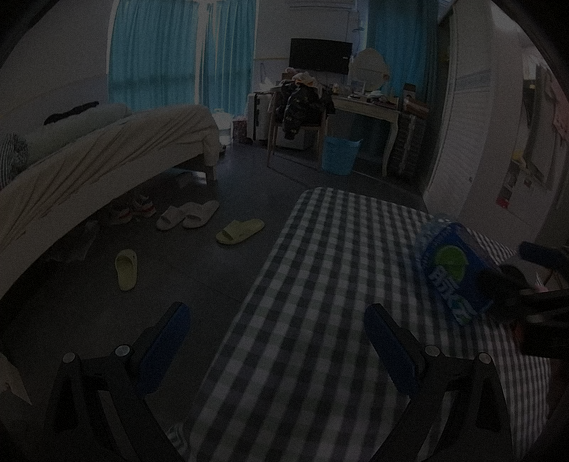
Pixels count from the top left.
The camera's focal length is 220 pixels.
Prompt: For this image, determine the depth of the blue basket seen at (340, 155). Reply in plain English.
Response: Looks like 68.0 in.

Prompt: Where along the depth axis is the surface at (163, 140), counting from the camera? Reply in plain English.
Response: Roughly 40.1 in.

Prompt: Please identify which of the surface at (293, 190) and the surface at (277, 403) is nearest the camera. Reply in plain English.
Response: It's the surface at (277, 403).

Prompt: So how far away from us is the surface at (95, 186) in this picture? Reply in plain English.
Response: Somewhere near 29.1 in.

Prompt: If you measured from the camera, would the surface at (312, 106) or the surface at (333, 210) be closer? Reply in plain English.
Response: The surface at (333, 210) is the nearer one.

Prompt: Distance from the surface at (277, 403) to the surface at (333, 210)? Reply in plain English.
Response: About 9.7 in apart.

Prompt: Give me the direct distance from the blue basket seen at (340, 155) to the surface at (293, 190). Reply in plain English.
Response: approx 23.9 in

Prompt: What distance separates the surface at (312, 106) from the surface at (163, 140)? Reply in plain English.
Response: roughly 42.5 in

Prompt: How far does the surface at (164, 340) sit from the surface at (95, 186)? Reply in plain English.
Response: roughly 42.7 in

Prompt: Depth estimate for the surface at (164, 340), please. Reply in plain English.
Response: 3.1 in, roughly.

